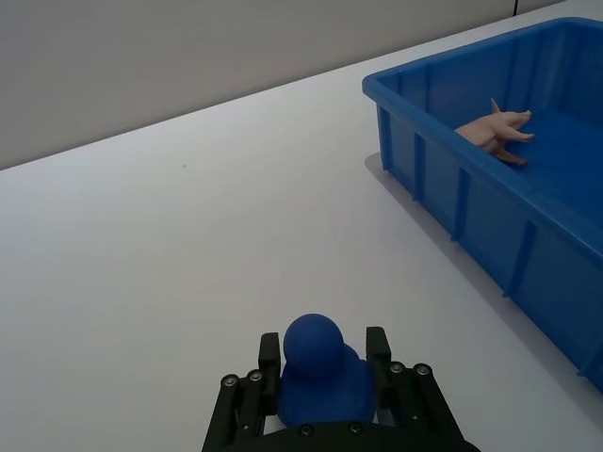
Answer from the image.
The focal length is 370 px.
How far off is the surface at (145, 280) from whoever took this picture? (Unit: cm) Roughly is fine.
approx. 24 cm
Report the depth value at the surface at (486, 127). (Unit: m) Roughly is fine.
approx. 0.25 m
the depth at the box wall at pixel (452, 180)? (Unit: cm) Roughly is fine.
approx. 20 cm
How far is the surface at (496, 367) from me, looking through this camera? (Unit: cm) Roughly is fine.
approx. 16 cm
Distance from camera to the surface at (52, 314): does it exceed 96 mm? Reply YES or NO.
YES
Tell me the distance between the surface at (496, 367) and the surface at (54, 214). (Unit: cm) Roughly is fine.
approx. 35 cm
